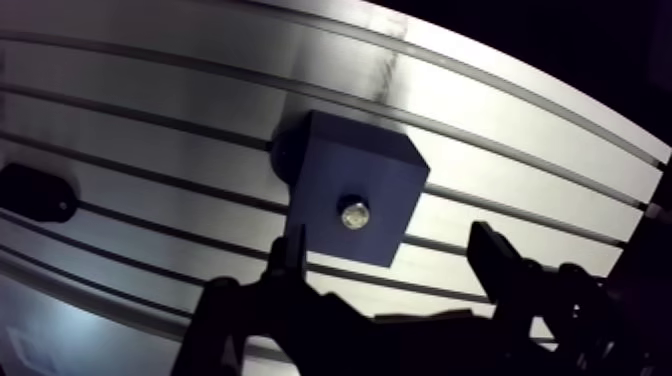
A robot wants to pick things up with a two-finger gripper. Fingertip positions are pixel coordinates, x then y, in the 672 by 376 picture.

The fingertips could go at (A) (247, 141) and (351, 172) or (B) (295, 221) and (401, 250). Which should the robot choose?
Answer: B

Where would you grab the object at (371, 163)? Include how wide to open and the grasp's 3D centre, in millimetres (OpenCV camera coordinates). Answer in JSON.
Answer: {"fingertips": [[293, 230], [414, 237]], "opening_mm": 86, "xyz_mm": [23, 30, 267]}

